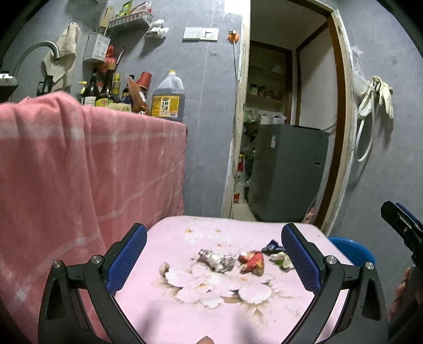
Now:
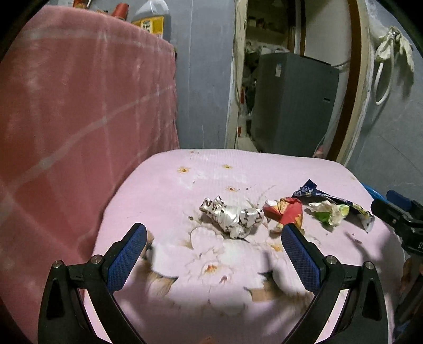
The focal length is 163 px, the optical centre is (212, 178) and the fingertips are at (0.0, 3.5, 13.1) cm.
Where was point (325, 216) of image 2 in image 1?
[281, 262]
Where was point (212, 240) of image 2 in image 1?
[203, 271]
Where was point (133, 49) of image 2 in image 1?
[160, 140]
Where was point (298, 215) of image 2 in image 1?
[259, 260]
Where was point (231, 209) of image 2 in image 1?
[216, 254]
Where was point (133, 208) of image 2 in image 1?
[155, 250]
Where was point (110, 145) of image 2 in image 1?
[142, 208]
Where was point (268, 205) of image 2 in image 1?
[241, 255]
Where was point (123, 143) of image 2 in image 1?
[148, 207]
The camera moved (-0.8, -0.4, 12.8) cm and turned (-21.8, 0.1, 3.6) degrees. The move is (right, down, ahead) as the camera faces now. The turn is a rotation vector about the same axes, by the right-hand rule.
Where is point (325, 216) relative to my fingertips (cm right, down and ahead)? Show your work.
Same point in image 1: (281, 262)
Lens distortion: too large to triangulate
Estimated depth ≈ 16.4 cm
Right of the camera ≈ 14.2 cm
Down from the camera ≈ 4.9 cm
Offset = (right, down, depth) − fingertips = (14.2, 4.9, 16.4) − (0.0, 3.5, 13.1) = (14.2, 1.4, 3.3) cm
If I closed now, would that point be between the fingertips? no
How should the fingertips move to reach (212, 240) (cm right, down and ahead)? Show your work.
Same point in image 1: (203, 271)
Lens distortion: too large to triangulate
Estimated depth ≈ 14.9 cm
Right of the camera ≈ 0.0 cm
Down from the camera ≈ 6.0 cm
Offset = (right, down, depth) − fingertips = (0.0, 6.0, 14.9) − (0.0, 3.5, 13.1) = (0.0, 2.5, 1.8) cm
If I closed now, would that point be between the fingertips? no
